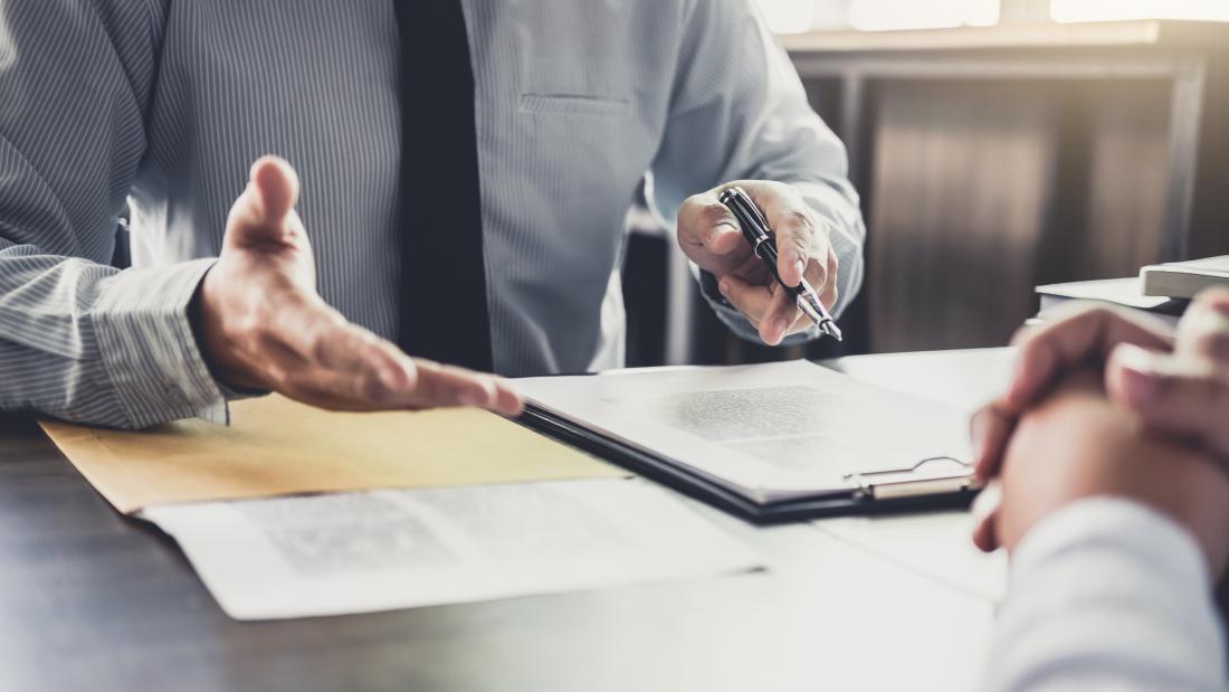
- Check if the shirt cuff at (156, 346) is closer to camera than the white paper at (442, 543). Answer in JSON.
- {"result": false}
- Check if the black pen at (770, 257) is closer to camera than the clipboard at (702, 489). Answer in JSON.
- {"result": false}
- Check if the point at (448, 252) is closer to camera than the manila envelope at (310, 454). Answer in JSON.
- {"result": false}
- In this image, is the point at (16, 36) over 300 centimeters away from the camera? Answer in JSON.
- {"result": false}
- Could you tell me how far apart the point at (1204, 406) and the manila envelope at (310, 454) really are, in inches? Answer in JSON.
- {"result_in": 18.3}
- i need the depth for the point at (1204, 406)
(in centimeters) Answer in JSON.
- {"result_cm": 76.6}
